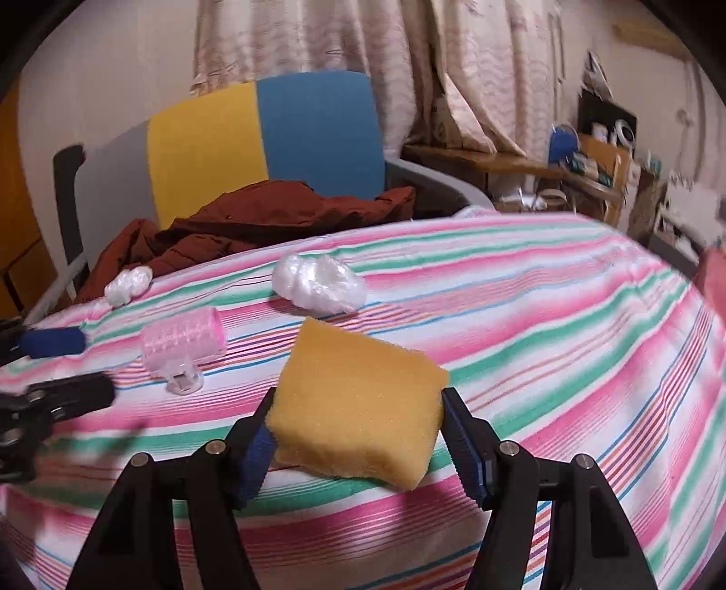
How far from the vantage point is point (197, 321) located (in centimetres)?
17.1

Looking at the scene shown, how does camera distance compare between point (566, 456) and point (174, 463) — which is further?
point (566, 456)

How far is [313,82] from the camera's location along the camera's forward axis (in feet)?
2.104

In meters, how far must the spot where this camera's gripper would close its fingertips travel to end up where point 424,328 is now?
0.088

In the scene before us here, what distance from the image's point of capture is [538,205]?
780 millimetres

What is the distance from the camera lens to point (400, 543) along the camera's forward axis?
0.302ft

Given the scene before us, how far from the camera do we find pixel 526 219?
36.1cm

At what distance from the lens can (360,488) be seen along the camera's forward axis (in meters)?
0.116

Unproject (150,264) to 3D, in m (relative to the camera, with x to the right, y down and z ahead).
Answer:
(-0.363, -0.093, 0.377)

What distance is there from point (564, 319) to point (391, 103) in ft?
3.305

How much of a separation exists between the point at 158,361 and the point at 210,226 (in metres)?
0.315

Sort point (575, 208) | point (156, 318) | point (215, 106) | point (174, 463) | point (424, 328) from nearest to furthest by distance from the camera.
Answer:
point (174, 463), point (424, 328), point (156, 318), point (215, 106), point (575, 208)

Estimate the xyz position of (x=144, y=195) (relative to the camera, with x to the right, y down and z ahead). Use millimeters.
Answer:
(-679, -384, 618)

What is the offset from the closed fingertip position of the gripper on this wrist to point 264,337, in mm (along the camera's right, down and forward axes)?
(-73, -22, 70)

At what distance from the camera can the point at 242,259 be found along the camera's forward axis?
0.300m

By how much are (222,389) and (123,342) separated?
5.76 inches

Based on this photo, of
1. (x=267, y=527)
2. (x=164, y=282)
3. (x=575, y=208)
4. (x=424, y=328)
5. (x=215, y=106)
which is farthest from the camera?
(x=575, y=208)

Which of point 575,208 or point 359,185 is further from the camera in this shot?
point 575,208

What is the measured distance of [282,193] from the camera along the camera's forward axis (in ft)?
1.408

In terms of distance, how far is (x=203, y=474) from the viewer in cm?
6.0

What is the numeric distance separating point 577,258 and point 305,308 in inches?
12.95

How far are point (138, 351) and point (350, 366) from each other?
20.9 centimetres

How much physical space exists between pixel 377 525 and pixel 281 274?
17.9 cm

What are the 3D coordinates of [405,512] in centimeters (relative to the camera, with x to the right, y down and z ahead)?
(2.1, 8.9, 10.4)

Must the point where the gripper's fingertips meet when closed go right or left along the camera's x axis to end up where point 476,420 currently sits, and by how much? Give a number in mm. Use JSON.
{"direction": "right", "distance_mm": 41}

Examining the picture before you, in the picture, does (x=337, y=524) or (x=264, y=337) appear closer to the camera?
(x=337, y=524)

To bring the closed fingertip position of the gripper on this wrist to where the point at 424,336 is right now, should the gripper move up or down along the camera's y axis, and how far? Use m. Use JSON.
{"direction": "up", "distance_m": 0.024}
